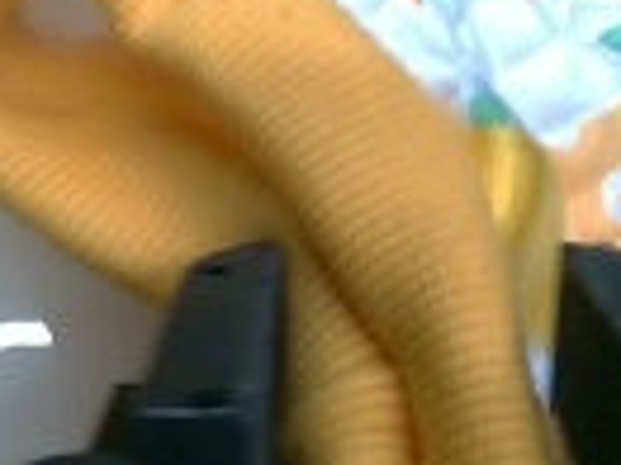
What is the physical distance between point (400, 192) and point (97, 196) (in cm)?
4.0

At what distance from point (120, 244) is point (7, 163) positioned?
17mm

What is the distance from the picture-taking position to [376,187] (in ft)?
0.342

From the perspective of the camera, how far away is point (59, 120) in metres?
0.125

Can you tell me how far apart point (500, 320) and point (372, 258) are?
0.014 m

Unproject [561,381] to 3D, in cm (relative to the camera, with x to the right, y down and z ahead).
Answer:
(2.4, 1.4, 9.8)

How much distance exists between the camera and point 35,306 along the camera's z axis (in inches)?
7.47

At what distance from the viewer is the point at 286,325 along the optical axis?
106 millimetres

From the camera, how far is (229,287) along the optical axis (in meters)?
0.096

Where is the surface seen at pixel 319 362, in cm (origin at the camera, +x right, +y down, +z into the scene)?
(0.1, 1.3, 10.4)

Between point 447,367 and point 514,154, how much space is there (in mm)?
38

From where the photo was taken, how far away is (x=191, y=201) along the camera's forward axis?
0.409 feet

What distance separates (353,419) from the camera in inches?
3.86

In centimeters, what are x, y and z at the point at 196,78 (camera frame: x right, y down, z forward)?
(-1.2, -1.7, 11.2)

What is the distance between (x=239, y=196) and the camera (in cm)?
12.3

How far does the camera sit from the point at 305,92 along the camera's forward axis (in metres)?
0.110
